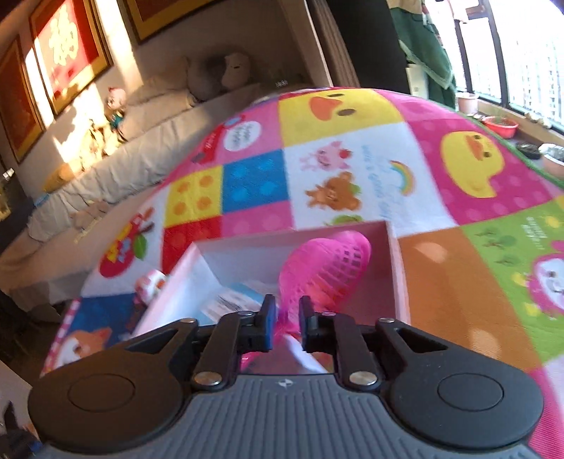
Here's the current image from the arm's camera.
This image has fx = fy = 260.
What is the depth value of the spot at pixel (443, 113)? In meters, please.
About 0.338 m
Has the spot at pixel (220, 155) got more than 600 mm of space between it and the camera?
No
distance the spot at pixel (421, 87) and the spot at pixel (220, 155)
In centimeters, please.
About 115.6 cm
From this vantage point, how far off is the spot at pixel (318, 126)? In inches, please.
About 14.8 in
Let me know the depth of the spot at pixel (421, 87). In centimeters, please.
About 101.1 cm
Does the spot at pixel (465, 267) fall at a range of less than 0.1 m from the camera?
No
